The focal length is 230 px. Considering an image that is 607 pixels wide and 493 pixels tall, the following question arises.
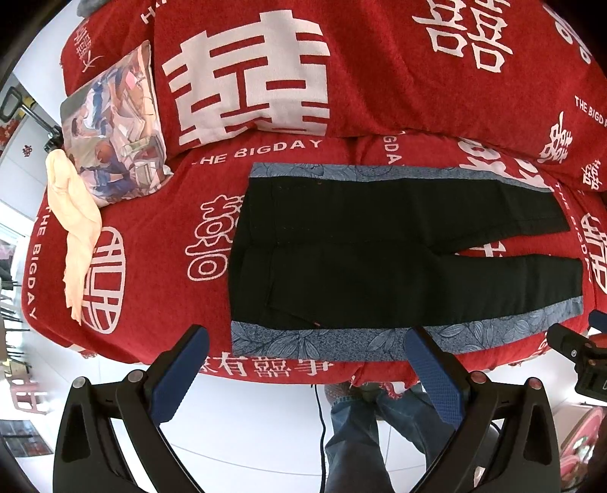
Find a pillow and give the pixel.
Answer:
(117,132)

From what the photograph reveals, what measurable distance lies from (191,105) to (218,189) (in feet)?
0.73

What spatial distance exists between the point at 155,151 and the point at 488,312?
2.415 feet

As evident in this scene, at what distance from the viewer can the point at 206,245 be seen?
0.40 meters

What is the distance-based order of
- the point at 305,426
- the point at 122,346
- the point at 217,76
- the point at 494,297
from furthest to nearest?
the point at 305,426 → the point at 122,346 → the point at 217,76 → the point at 494,297

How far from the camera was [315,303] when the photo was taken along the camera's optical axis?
337 mm

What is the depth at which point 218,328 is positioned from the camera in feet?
1.20

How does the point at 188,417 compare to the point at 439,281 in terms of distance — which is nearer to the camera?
the point at 439,281

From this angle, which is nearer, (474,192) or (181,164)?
(474,192)

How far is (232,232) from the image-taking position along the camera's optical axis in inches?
15.85

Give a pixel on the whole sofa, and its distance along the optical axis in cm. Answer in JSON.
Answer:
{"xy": [151, 235], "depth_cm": 42.2}

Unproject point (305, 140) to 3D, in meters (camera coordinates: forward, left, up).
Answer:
(0.489, -0.001, 0.270)

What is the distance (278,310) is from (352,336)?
0.386ft

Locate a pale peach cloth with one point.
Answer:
[77, 235]

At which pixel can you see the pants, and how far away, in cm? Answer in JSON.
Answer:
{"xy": [360, 258], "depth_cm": 33.7}

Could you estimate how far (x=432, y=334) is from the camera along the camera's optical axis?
12.36 inches

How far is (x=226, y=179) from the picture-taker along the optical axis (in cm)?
45.4

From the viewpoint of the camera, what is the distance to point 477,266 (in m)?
0.31

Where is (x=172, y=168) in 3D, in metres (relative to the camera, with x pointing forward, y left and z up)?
(0.488, 0.332, 0.224)

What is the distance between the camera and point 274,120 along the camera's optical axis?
0.44 meters

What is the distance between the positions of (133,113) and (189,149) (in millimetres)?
187
